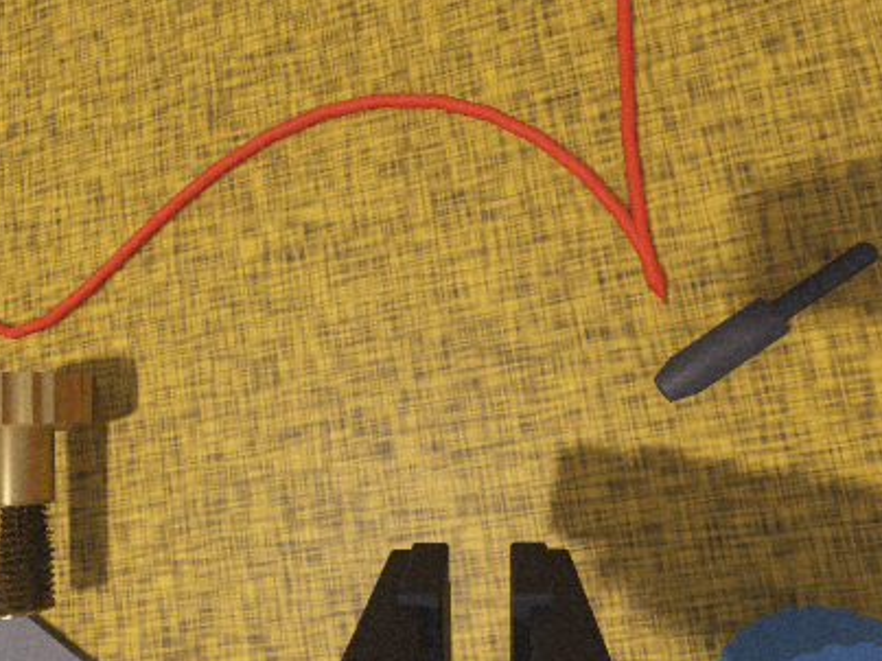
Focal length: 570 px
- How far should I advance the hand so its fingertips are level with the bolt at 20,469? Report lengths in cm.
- approx. 6.7 centimeters
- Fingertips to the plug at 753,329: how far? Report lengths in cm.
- approx. 9.8 centimeters
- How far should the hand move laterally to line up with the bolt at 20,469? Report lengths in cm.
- left by 13.6 centimeters
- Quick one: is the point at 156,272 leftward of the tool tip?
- yes
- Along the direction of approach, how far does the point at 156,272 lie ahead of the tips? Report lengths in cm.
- approx. 10.7 centimeters
